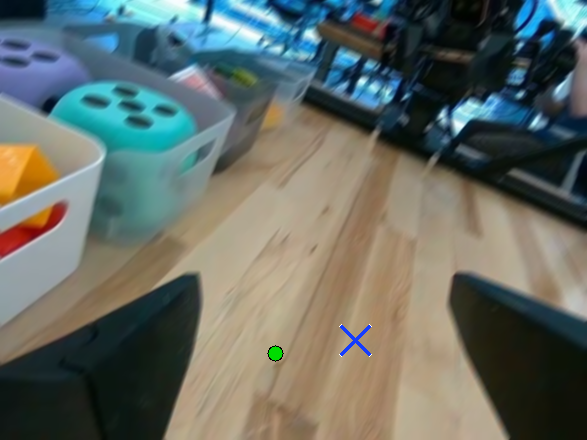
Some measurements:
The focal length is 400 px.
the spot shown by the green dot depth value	10.0 inches
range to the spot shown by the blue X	11.2 inches
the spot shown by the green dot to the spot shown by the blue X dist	2.5 inches
